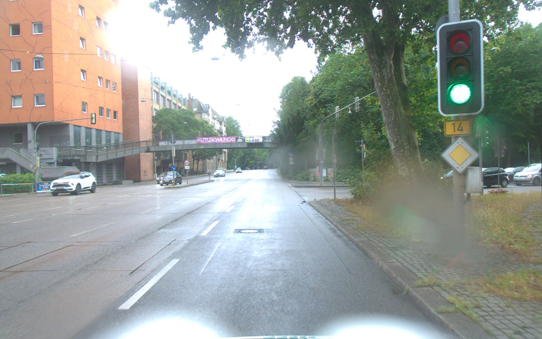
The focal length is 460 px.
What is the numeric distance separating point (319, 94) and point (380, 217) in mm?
44630

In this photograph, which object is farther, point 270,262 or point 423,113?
point 423,113

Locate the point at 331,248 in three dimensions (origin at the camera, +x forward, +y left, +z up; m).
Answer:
(9.05, -1.11, -1.54)

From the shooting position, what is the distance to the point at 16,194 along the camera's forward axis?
40388 millimetres

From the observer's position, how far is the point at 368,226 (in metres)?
10.8

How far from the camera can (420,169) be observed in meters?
19.1

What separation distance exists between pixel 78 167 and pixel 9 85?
1173cm

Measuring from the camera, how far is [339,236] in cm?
1040

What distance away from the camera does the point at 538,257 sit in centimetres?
720

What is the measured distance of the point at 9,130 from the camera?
5605 cm

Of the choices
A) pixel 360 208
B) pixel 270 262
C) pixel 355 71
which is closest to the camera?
pixel 270 262

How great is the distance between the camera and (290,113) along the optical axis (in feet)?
221

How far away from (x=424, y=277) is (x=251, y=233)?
5796 millimetres

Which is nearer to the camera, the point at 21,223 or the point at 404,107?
the point at 21,223

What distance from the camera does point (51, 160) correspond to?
51899 millimetres

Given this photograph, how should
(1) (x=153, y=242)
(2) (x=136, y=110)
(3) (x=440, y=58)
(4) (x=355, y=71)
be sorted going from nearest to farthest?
(3) (x=440, y=58) < (1) (x=153, y=242) < (4) (x=355, y=71) < (2) (x=136, y=110)

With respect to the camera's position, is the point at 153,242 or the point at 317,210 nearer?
the point at 153,242

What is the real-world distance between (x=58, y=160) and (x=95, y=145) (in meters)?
8.76

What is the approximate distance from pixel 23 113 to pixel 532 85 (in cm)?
5829

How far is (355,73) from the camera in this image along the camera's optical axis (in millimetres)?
50864

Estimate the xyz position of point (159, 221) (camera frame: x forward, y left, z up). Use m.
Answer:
(14.25, 3.62, -1.64)

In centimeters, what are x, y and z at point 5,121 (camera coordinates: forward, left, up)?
(5276, 3126, 503)

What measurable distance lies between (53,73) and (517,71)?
5342 cm
